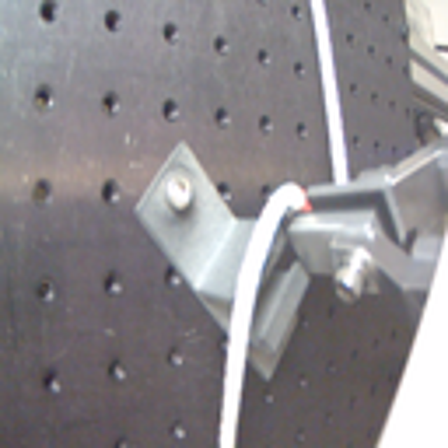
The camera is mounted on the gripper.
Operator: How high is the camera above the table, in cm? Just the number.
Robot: 12.8
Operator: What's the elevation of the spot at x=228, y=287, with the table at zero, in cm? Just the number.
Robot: 2.2
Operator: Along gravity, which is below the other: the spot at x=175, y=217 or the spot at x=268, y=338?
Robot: spot at x=175, y=217
